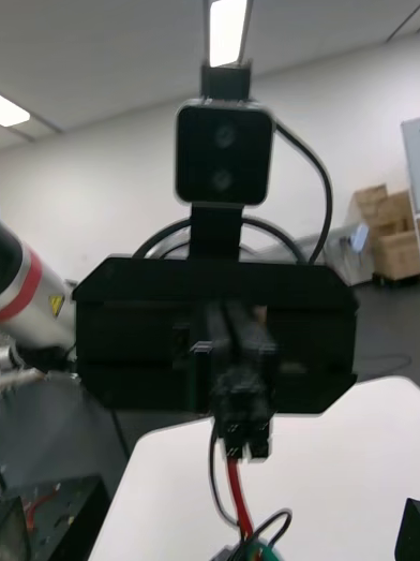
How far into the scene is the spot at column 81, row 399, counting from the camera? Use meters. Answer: 3.61 metres
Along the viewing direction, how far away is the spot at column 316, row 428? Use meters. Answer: 0.92 metres
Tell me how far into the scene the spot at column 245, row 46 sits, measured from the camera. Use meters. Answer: 4.01 metres
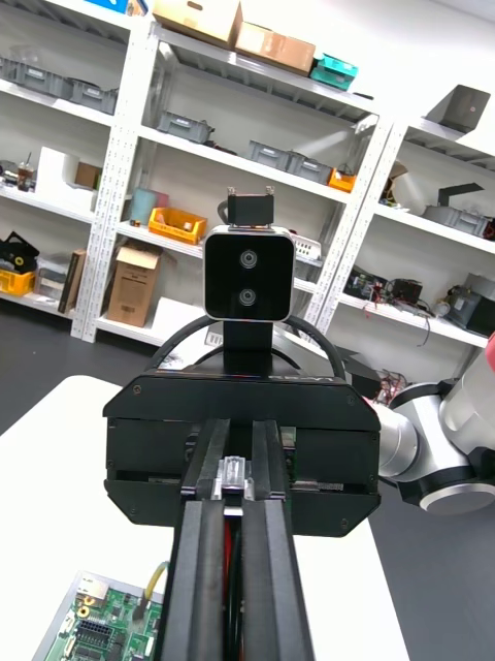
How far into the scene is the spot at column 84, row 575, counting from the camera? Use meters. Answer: 0.39 metres
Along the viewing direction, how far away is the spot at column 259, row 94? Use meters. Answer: 2.46 metres
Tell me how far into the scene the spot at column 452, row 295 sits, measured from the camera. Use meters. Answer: 2.76 metres
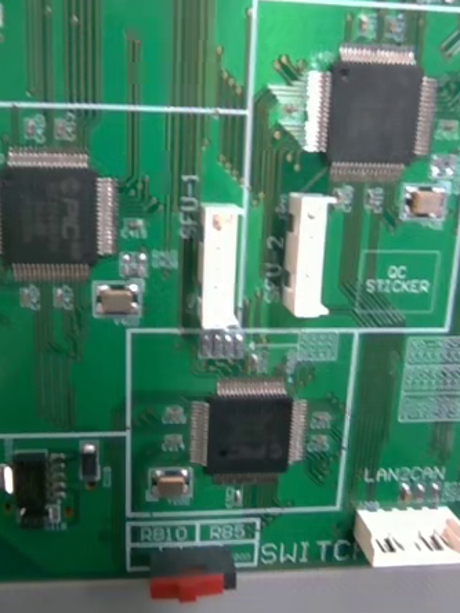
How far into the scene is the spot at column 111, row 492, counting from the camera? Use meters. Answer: 0.06 metres
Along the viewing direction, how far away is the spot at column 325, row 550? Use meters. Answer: 0.07 metres
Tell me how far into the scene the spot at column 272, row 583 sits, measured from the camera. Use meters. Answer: 0.07 metres
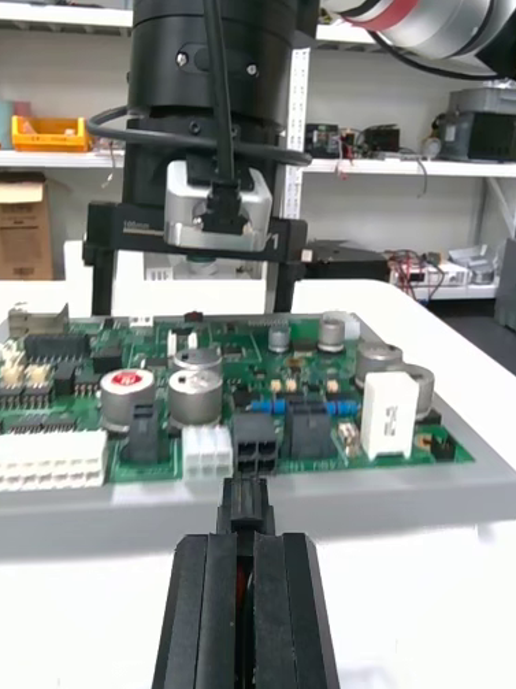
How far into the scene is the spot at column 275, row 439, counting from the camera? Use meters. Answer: 0.17 metres
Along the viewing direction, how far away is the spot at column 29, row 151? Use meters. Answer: 2.19 metres
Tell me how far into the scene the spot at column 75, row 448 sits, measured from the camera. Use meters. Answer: 0.16 metres
